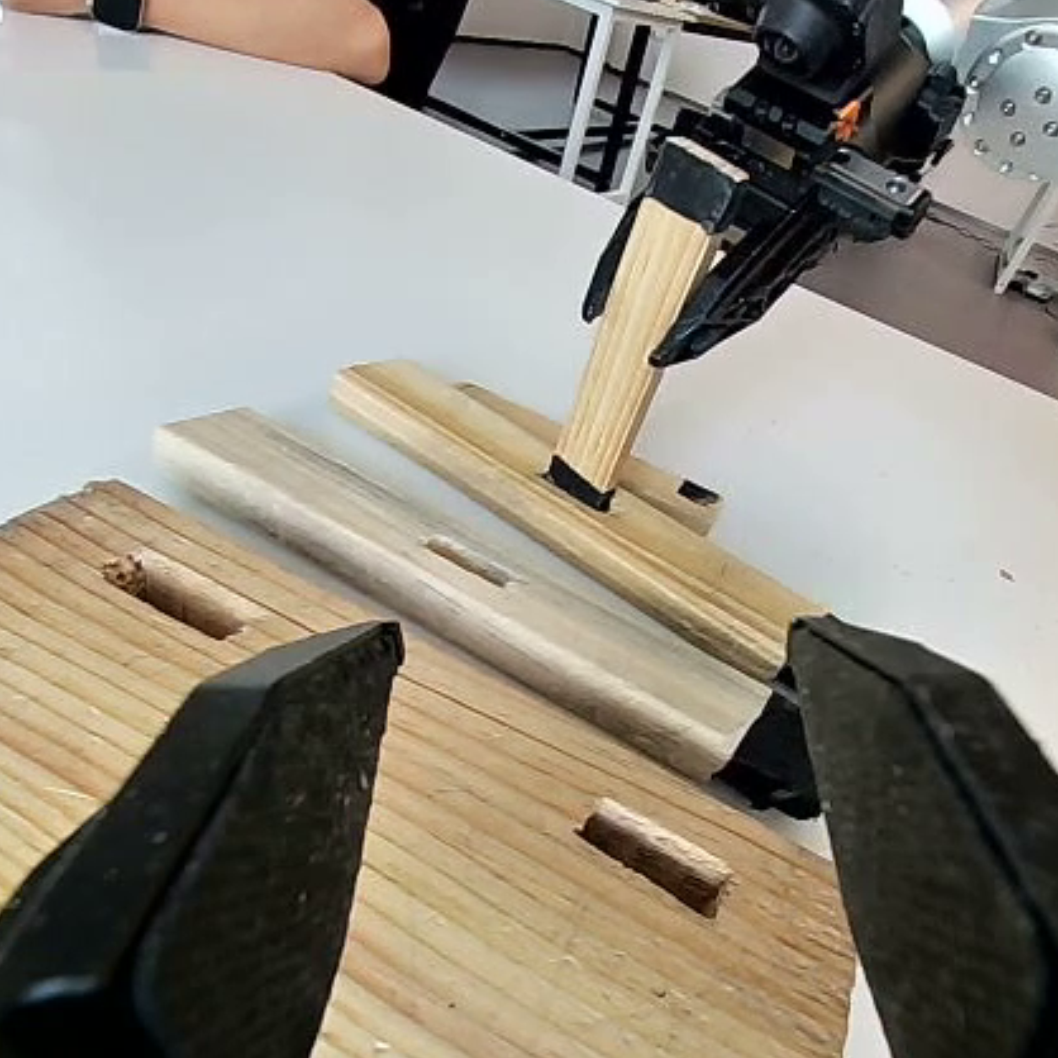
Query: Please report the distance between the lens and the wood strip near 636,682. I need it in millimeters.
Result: Close to 226 millimeters.
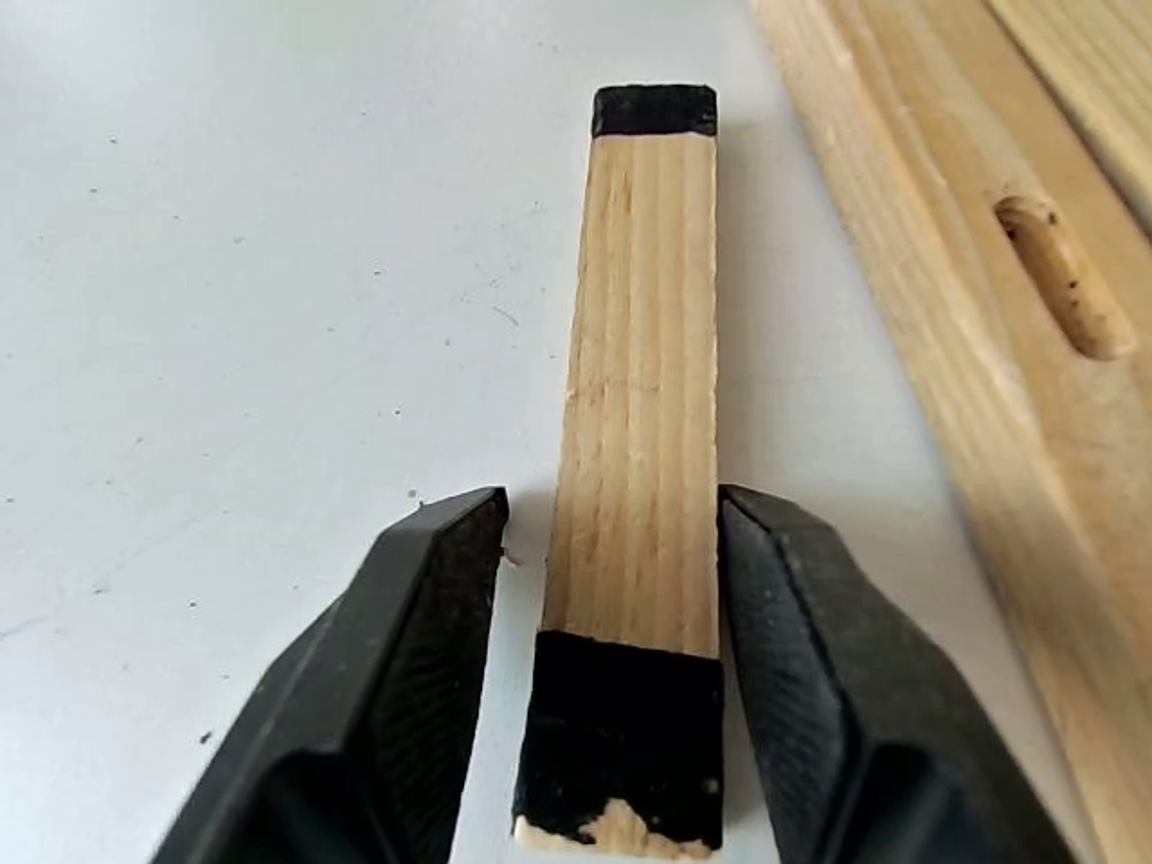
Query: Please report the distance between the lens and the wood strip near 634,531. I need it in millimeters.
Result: Close to 91 millimeters.
